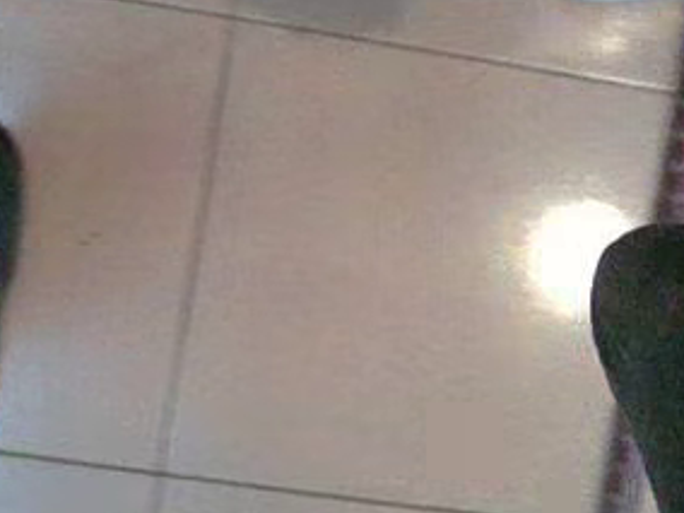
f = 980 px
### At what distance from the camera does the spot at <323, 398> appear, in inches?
It's about 25.1 in away.

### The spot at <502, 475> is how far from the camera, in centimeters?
I'd estimate 66.2 cm.

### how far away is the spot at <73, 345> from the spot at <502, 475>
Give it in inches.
11.4 in or so.

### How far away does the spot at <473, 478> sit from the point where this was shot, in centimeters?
It's about 66.0 cm away.

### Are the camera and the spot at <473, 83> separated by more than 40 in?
No

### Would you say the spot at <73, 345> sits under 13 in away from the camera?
No

